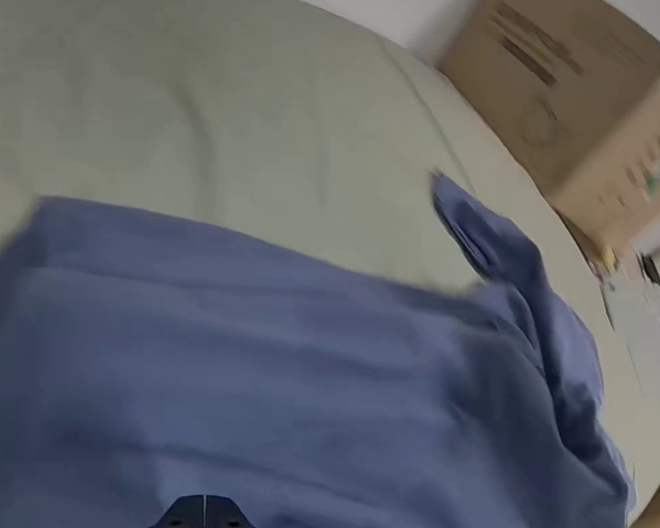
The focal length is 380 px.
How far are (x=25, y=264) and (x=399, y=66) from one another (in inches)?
30.64

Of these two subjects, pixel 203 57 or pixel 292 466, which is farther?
pixel 203 57

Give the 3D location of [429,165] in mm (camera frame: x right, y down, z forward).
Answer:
(117, -113, 432)

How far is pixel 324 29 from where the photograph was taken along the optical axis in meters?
0.644

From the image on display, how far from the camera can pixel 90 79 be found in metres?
0.233

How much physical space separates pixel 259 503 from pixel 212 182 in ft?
0.591

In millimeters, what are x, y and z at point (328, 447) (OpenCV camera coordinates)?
(3, 81, 158)

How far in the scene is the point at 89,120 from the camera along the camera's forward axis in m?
0.205

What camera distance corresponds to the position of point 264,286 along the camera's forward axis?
19.3 centimetres

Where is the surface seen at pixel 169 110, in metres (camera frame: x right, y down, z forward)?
(-0.108, -0.117, 0.249)

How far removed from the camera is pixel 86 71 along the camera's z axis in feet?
0.780

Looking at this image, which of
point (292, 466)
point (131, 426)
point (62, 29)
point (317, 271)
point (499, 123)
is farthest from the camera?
point (499, 123)

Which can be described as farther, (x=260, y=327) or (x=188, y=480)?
(x=260, y=327)

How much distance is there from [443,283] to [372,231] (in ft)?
0.231

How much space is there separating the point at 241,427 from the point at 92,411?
0.202 feet

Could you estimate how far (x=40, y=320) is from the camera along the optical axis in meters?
0.118

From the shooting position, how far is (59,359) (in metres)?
0.114

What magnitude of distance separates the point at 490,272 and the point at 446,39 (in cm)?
104.0

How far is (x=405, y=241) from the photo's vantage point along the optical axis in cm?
29.9

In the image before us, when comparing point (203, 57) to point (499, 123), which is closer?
point (203, 57)

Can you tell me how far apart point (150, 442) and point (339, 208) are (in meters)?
0.202

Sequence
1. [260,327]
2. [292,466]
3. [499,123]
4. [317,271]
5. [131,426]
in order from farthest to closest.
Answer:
[499,123] > [317,271] > [260,327] > [292,466] > [131,426]

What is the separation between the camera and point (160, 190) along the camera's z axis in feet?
0.649
